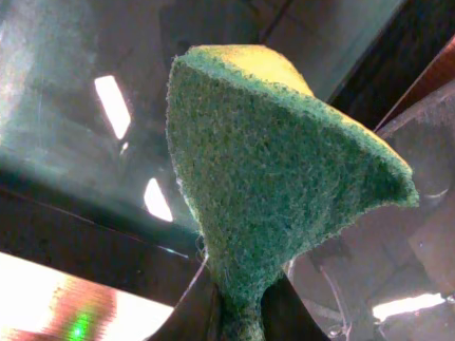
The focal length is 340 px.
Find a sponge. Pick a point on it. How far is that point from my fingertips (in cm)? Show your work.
Where the fingertips would meet: at (237, 272), depth ≈ 9.5 cm
Sponge: at (268, 172), depth ≈ 6.7 cm
Ahead = object depth − fingertip depth = 6.7 − 9.5 = -2.8 cm
Right of the fingertips ≈ 0.6 cm
Down from the fingertips ≈ -3.0 cm
Distance = √(ahead² + right² + down²) = √((-2.8)² + 0.6² + (-3.0)²) = 4.1 cm
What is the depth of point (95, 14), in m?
0.164
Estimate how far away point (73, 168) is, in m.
0.203
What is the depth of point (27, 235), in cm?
19.1
